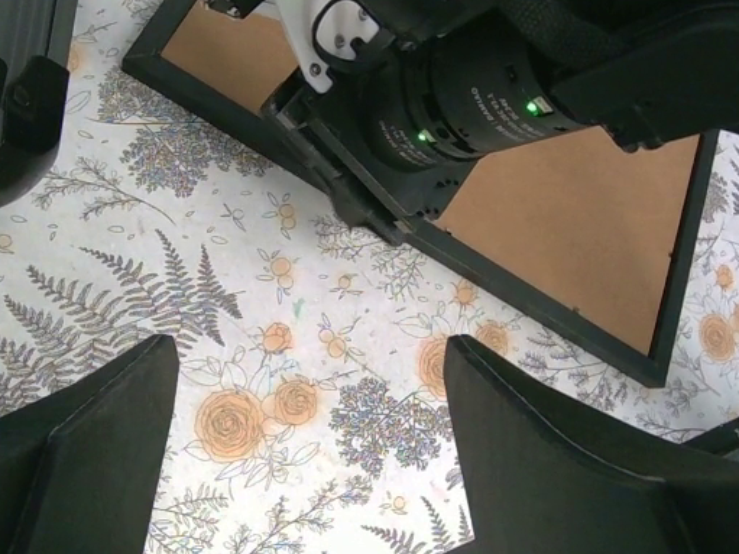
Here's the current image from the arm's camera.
What's the spacing between the jaw tips and the plain brown fibreboard backing board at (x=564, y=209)? In metres, please.
=> The gap between the jaw tips and the plain brown fibreboard backing board is about 0.366 m.
